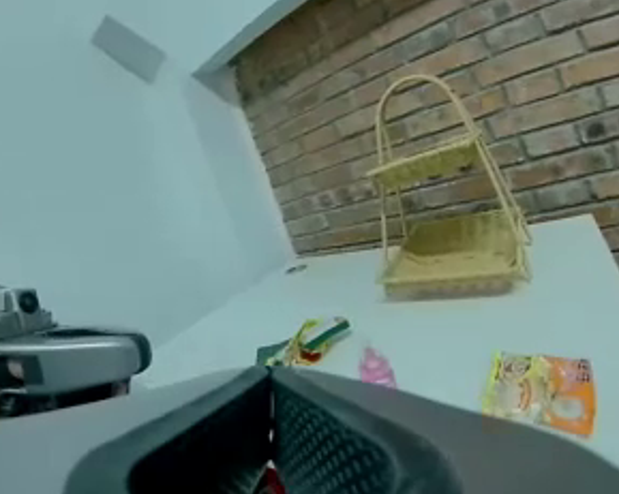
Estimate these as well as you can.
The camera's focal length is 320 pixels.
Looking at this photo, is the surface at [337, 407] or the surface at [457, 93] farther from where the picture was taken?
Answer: That's the surface at [457, 93].
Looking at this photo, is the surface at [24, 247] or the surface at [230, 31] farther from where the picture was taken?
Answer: That's the surface at [230, 31].
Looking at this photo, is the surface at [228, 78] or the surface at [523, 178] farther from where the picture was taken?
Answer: That's the surface at [228, 78].
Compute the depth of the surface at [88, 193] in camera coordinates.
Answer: 706 millimetres or so.
